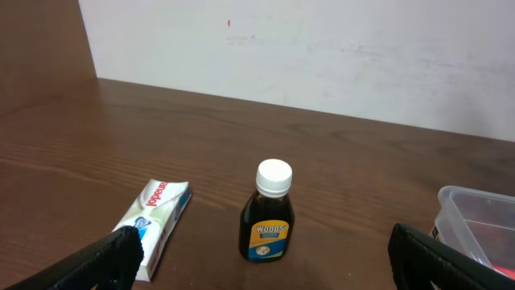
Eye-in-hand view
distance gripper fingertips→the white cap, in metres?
0.127 m.

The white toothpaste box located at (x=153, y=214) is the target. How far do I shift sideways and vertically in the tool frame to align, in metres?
Left 0.110 m and down 0.110 m.

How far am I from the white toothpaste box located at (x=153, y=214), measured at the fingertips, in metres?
0.209 m.

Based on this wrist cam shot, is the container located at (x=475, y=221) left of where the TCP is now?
No.

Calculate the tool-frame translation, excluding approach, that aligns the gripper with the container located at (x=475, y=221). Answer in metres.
Right 0.208 m and down 0.104 m.

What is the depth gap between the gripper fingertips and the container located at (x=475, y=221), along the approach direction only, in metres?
0.122 m.

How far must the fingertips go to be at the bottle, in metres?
0.140 m.

